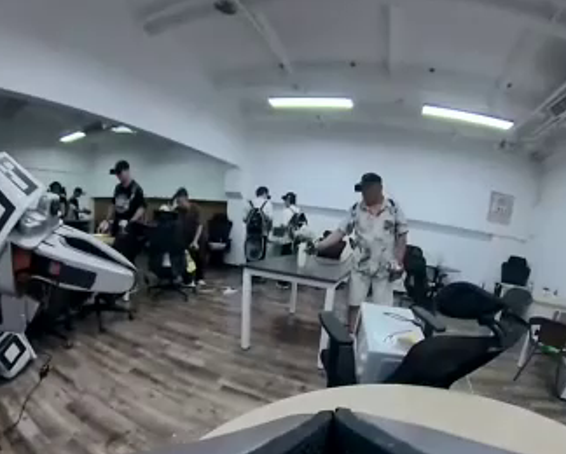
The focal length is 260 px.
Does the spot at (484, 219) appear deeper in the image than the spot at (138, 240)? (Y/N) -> Y
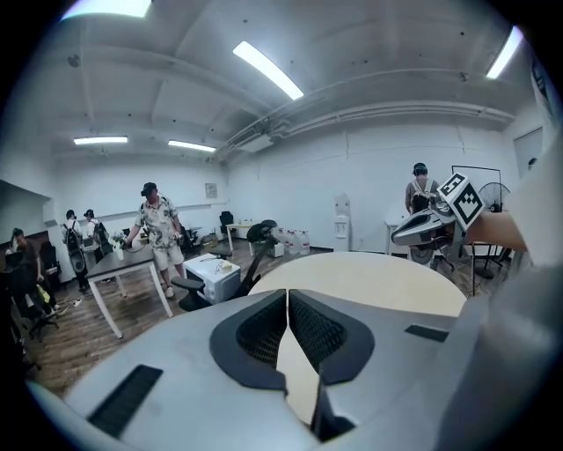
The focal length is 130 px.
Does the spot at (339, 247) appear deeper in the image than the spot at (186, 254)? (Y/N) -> N
